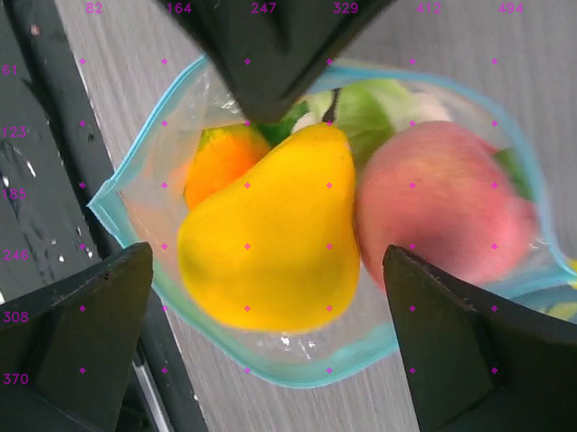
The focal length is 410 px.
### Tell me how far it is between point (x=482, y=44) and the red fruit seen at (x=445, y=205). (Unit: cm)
28.6 centimetres.

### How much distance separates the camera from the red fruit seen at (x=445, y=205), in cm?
14.2 centimetres.

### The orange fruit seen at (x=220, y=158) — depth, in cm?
21.5 centimetres.

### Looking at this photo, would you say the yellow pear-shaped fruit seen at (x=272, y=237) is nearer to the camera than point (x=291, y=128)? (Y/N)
Y.

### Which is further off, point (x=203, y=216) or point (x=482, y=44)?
Point (x=482, y=44).

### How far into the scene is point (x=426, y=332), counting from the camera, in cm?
11.1 centimetres.

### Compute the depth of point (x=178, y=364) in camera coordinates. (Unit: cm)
43.1 centimetres.

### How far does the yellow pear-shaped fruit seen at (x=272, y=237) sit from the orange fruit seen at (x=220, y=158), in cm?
8.3 centimetres.

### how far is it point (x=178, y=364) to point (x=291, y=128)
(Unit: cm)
32.4 centimetres.

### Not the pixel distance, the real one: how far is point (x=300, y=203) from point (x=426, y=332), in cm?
6.3 centimetres.

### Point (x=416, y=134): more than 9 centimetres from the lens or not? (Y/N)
Y.

